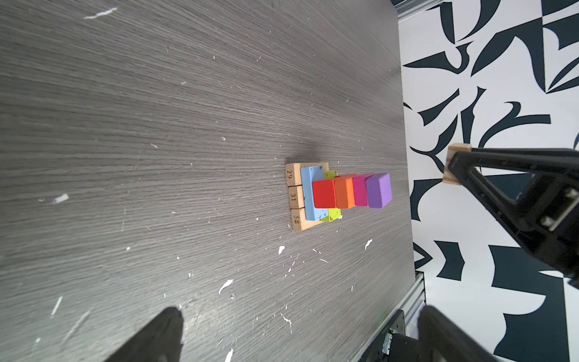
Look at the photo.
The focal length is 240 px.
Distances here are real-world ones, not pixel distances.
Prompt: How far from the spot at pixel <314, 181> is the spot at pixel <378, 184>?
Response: Somewhere around 7.3 cm.

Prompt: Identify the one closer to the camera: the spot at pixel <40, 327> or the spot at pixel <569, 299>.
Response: The nearer one is the spot at pixel <40, 327>.

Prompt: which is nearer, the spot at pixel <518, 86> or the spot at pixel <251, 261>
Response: The spot at pixel <251, 261> is closest.

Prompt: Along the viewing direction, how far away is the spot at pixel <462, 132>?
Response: About 63.7 cm from the camera.

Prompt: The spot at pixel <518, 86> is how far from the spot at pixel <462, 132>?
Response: Straight line: 14.2 cm.

